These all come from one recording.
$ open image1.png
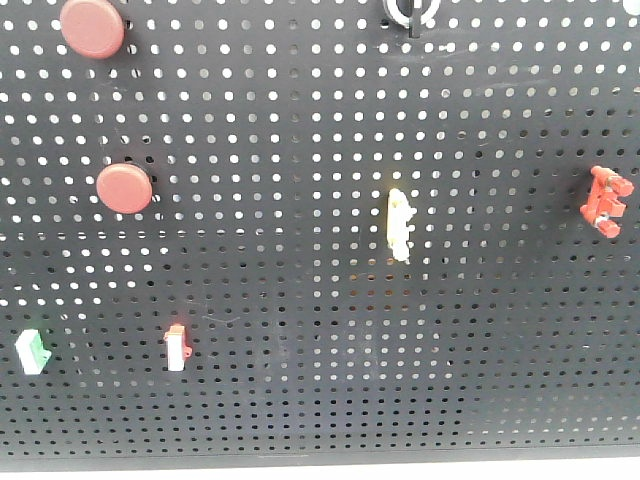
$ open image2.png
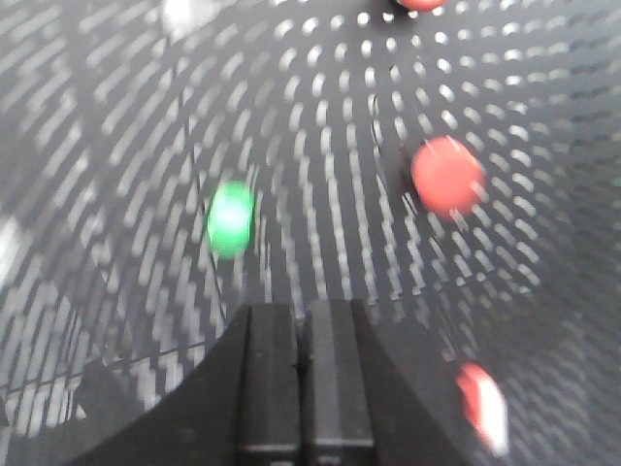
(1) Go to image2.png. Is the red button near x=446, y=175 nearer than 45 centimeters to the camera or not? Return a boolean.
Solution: True
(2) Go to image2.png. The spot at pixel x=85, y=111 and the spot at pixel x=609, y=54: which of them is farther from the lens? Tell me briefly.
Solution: the spot at pixel x=609, y=54
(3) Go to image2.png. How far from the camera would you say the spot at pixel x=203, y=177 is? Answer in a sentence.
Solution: I'd estimate 25.8 centimeters.
